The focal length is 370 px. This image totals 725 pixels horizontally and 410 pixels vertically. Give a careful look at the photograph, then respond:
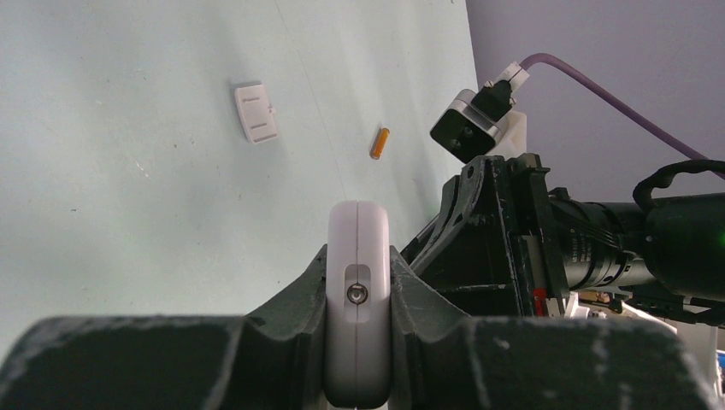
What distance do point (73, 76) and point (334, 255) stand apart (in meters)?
0.238

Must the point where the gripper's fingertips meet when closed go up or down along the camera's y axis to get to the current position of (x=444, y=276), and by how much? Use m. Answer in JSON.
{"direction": "down", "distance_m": 0.020}

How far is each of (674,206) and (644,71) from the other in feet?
1.778

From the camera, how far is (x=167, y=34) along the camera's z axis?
269 mm

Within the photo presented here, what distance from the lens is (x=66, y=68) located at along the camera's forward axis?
0.224 metres

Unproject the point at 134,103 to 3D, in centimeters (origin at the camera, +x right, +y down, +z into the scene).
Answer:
(-16.0, -7.1, 25.3)

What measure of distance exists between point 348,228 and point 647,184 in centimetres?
26.4

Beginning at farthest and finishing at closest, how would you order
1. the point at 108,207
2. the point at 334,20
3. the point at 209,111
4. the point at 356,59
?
the point at 356,59
the point at 334,20
the point at 209,111
the point at 108,207

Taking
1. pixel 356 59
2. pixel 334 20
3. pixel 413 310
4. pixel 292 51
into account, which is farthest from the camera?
pixel 356 59

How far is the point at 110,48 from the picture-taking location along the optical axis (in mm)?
241

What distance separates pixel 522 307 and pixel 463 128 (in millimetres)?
124

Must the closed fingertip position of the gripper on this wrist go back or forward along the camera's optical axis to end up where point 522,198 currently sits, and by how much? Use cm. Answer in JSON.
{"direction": "forward", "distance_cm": 6.3}

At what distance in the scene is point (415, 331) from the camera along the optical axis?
0.066 metres

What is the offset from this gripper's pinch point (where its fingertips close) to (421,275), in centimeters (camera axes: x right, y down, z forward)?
(3.2, 1.9, 5.2)

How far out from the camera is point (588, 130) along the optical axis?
68.9 centimetres

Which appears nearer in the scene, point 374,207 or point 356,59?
point 374,207

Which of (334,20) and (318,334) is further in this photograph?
(334,20)

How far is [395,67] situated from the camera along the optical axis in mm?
494

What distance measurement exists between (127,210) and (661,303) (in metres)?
0.371

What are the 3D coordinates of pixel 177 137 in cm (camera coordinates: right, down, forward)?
(-14.2, -5.2, 27.7)

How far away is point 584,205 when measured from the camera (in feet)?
0.763

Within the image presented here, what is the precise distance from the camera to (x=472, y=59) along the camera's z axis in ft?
2.248

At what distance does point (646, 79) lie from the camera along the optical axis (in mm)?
606

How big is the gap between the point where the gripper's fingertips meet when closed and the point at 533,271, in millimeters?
102

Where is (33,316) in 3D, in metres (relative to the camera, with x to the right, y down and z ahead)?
(-0.197, 0.066, 0.216)

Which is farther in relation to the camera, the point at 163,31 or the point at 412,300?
the point at 163,31

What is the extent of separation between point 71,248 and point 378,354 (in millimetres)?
238
